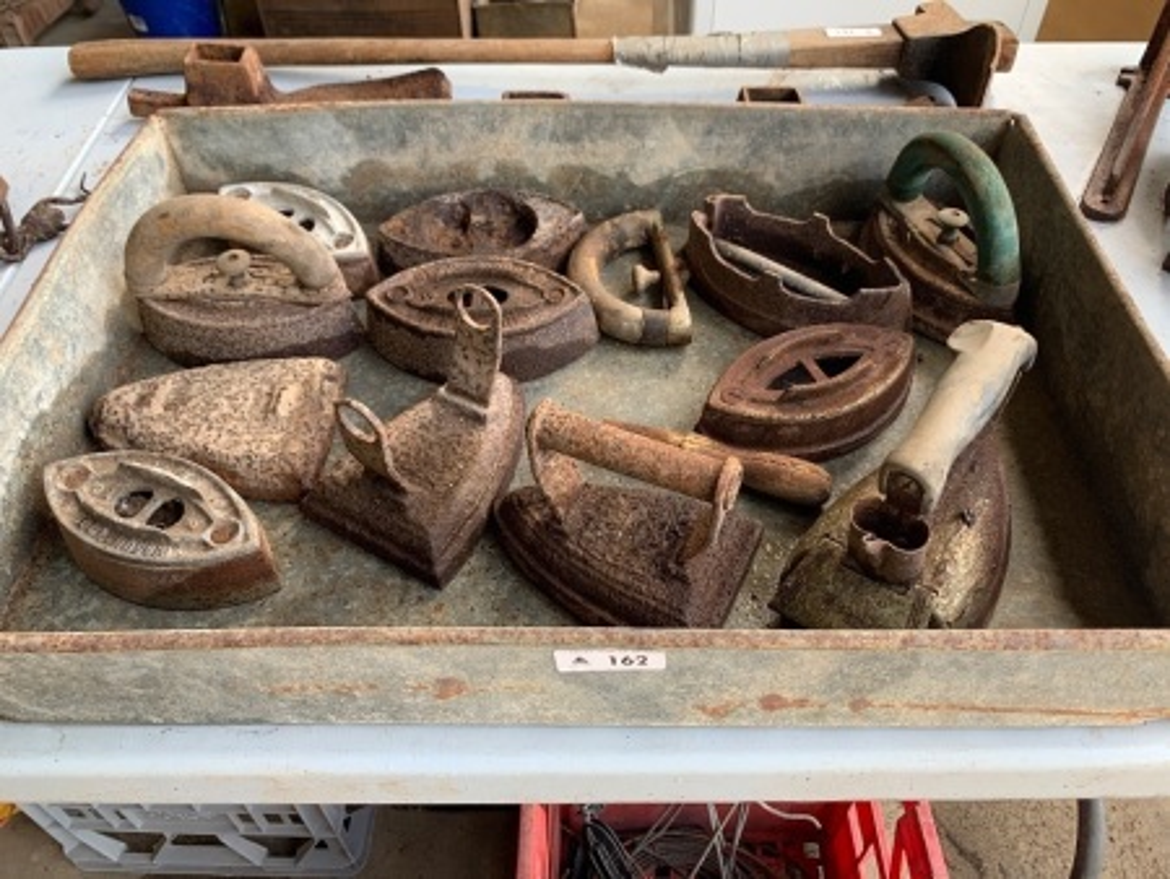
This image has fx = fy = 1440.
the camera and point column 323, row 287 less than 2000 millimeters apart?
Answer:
yes
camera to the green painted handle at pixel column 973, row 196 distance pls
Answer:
Somewhere near 94.6 centimeters.
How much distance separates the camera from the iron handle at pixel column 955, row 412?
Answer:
Around 78.2 centimeters.
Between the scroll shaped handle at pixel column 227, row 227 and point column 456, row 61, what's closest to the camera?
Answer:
The scroll shaped handle at pixel column 227, row 227, it seems.
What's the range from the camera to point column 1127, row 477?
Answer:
Maybe 86.7 centimeters.
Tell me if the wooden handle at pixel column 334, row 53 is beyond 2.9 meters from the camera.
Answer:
no
